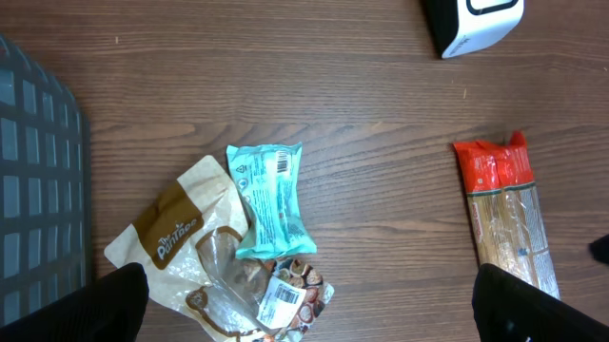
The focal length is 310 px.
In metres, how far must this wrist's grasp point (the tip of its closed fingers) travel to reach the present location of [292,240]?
0.229

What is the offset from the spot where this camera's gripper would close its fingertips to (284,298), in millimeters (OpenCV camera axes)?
(-21, 94, 214)

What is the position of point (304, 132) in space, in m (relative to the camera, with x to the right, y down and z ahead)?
(-0.003, -0.047, 0.370)

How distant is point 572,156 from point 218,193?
18.75 inches

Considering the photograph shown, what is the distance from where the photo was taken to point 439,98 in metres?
0.401

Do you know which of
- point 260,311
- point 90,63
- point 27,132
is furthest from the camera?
point 90,63

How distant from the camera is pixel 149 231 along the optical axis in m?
0.316

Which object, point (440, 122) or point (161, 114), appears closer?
point (161, 114)

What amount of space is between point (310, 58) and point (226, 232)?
22.8cm

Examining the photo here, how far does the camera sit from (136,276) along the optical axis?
8.9 centimetres

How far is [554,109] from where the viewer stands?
0.427 m

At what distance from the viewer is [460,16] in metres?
0.344

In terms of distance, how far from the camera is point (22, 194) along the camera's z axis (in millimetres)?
205

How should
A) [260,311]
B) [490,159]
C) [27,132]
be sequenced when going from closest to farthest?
[27,132] < [260,311] < [490,159]

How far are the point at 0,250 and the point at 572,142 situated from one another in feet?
2.011

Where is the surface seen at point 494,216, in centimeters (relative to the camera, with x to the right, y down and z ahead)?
(23.6, 5.6, 38.6)

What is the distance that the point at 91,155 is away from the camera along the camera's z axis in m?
0.332

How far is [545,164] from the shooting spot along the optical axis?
0.419 metres

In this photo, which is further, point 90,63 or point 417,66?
point 417,66

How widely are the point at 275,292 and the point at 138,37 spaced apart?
0.321 meters

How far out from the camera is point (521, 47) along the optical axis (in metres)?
0.426

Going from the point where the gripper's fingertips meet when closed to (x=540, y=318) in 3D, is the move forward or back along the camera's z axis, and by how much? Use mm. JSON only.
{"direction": "back", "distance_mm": 29}

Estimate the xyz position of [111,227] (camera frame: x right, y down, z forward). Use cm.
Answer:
(-21.0, 6.0, 33.1)

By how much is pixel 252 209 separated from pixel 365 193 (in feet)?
0.457

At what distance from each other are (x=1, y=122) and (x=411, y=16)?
428 mm

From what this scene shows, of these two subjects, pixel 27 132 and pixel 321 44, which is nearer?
pixel 27 132

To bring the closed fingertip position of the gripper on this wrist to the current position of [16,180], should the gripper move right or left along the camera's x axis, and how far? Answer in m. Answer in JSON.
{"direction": "left", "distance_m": 0.189}
